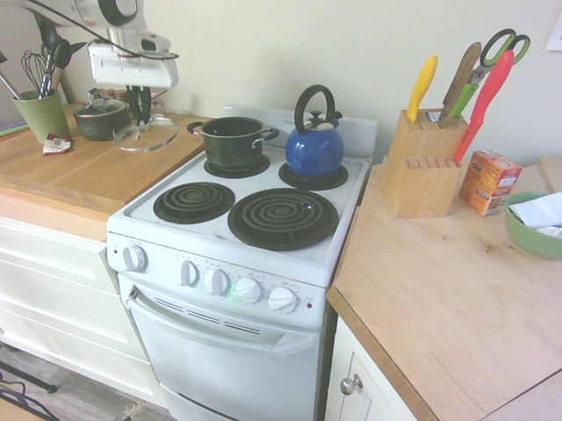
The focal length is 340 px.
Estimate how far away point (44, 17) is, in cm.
64.8
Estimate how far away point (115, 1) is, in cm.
62.8
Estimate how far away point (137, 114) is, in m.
0.853
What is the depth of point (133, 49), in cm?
74.4
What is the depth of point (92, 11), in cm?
62.8
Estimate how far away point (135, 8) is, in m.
0.686
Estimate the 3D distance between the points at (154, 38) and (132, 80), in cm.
11.4
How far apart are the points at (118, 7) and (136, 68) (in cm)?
16.1
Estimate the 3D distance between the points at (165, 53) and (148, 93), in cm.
11.4
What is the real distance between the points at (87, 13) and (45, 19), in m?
0.098
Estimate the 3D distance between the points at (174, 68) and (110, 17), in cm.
17.3
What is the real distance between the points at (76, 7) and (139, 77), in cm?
18.7
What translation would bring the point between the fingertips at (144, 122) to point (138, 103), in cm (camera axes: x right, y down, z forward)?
-0.1, -3.7, -3.5
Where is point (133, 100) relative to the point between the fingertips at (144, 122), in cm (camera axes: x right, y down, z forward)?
-1.2, -4.4, -3.9
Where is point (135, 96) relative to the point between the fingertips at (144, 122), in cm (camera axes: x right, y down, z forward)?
-0.3, -5.2, -4.6
